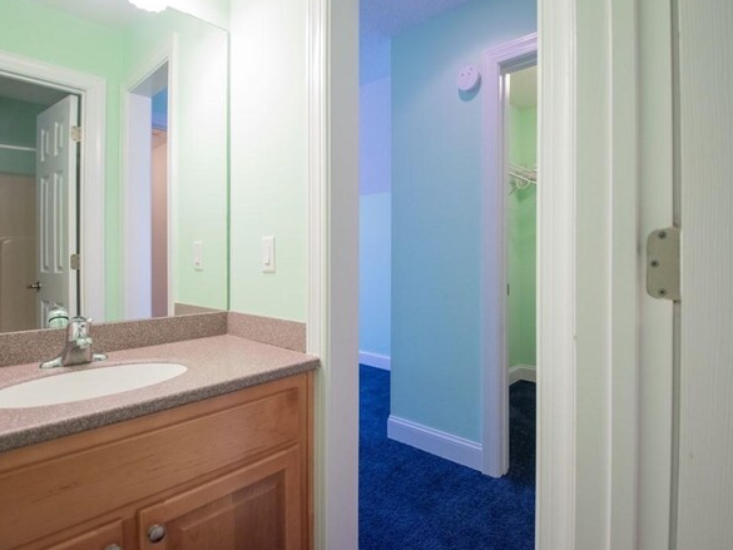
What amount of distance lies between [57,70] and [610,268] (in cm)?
157

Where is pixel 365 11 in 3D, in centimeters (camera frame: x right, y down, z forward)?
(-1, -144, 208)

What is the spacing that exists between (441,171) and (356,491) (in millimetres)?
1653

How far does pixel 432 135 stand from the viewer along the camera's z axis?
2220mm

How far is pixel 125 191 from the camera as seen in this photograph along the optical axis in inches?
54.5

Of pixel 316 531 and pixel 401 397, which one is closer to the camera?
pixel 316 531

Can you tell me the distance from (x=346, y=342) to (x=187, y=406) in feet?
1.55

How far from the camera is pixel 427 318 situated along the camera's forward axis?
230 cm

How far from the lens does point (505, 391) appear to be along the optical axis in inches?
80.0

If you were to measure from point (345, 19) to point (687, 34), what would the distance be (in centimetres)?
98

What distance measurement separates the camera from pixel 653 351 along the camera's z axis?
48cm

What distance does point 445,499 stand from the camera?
1.84 m

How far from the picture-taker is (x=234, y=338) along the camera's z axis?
4.59 ft

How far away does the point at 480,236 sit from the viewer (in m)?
2.05

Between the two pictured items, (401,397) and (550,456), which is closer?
(550,456)

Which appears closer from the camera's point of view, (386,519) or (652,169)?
(652,169)

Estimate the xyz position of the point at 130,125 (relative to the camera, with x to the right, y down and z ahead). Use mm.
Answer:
(-858, -543, 1381)

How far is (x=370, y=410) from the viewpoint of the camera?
116 inches

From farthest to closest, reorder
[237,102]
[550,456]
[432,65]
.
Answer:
[432,65], [237,102], [550,456]

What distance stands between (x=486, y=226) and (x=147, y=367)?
1611mm

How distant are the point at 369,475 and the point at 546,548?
1.60m

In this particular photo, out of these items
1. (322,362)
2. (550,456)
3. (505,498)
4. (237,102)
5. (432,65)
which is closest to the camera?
(550,456)

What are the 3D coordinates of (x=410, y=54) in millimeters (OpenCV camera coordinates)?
(261, -1319, 2294)
